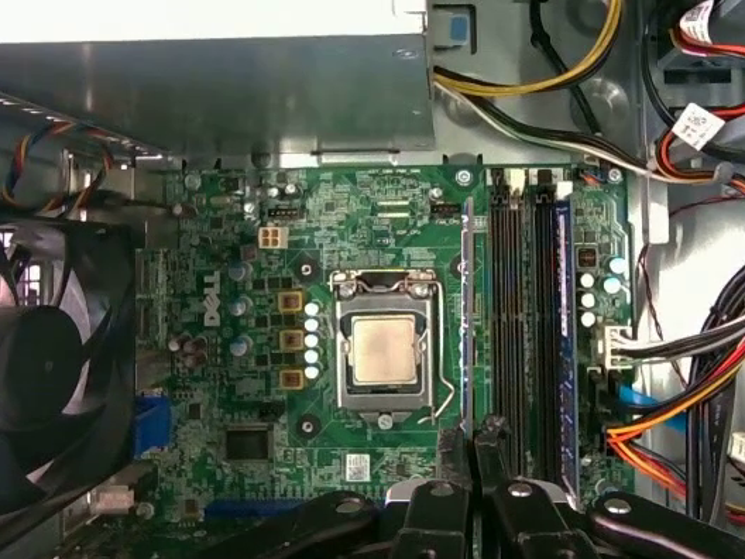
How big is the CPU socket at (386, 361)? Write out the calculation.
Actual size ≈ 6.7 cm
Endpoints: (386, 270), (386, 412)
Size in pixels = 412 − 270 = 142 px
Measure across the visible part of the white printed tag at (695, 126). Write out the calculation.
Actual size ≈ 1.3 cm
Endpoints: (681, 116), (712, 137)
Size in pixels = √((712 − 681)² + (137 − 116)²) = 37 px
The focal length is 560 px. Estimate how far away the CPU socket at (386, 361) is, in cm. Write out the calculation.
Depth = focal length × actual size ÷ size in pixels = 560 × 6.7 ÷ 142 = 26.4 cm
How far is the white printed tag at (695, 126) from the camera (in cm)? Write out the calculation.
Depth = focal length × actual size ÷ size in pixels = 560 × 1.3 ÷ 37 = 19.7 cm
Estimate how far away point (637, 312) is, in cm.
27.5
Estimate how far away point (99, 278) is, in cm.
20.7
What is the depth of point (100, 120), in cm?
20.7
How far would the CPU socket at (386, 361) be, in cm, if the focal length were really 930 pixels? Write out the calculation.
Depth = focal length × actual size ÷ size in pixels = 930 × 6.7 ÷ 142 = 43.9 cm
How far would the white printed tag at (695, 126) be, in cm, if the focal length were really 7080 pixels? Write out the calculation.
Depth = focal length × actual size ÷ size in pixels = 7080 × 1.3 ÷ 37 = 248.8 cm
